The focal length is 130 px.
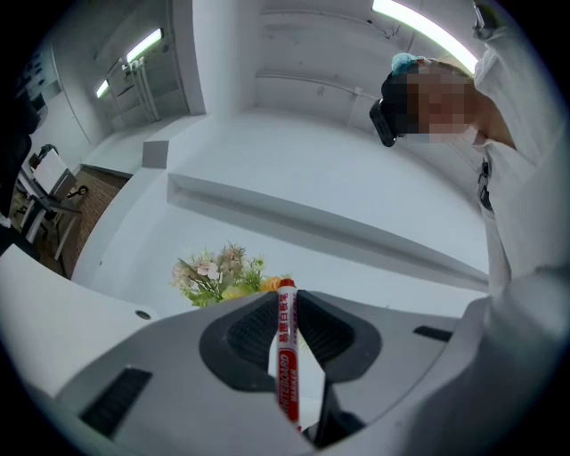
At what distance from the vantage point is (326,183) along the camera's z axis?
72.1cm

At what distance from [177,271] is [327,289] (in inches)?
23.19

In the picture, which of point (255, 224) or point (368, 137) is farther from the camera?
point (368, 137)

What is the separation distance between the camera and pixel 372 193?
0.711 m

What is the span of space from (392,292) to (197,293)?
2.804 feet

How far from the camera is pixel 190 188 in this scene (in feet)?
2.665

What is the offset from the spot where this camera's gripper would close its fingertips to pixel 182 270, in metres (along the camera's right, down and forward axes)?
(-0.195, 0.024, 0.091)

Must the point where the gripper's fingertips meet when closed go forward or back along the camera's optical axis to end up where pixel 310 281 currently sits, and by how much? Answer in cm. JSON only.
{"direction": "forward", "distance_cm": 49.2}

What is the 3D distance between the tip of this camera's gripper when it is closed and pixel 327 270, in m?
0.580

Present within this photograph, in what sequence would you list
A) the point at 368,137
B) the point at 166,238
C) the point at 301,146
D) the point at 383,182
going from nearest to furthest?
the point at 166,238 < the point at 383,182 < the point at 301,146 < the point at 368,137

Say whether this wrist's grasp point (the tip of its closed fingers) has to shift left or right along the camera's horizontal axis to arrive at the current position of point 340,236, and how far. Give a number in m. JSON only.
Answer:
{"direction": "right", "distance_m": 0.300}

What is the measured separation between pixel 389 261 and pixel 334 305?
83.3 cm

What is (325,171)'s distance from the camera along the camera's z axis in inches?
30.47

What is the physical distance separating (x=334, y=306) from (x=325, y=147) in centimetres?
112.3

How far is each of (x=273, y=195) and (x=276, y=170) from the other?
0.202m

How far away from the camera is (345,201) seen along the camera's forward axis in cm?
66.2

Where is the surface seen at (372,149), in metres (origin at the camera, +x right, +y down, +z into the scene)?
(0.814, -0.741, 1.031)

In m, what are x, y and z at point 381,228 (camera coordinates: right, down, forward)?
(0.481, 0.004, 0.595)

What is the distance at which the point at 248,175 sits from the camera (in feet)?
2.363

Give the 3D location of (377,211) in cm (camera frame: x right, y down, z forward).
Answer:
(49.2, -8.8, 64.4)

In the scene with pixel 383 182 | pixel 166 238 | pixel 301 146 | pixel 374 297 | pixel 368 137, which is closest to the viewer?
pixel 374 297

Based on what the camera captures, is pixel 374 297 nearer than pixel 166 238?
Yes

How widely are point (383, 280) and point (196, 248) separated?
3.380 feet

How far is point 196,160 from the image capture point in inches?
31.23

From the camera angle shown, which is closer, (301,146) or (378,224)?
(378,224)

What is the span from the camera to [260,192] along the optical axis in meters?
0.659

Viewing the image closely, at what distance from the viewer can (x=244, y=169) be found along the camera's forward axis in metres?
0.747
